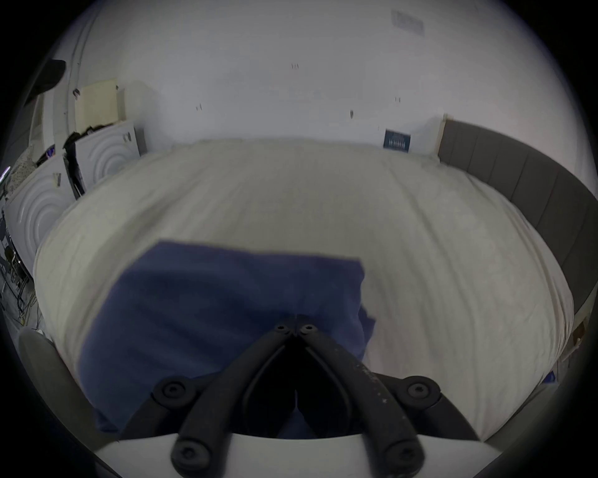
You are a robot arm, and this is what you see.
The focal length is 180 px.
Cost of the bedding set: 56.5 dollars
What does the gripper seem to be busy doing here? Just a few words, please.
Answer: Handling or folding blue fabric
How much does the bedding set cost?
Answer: The bedding set costs 56.5 dollars.
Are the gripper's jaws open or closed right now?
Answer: The gripper looks closed, with its fingertips together.
Report the depth value at the spot at (x=226, y=307). Reply in plain English.
Answer: Along the camera's viewing axis, the spot at (x=226, y=307) is 5.1 in out.
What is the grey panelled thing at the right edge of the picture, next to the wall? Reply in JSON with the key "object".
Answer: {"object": "headboard"}
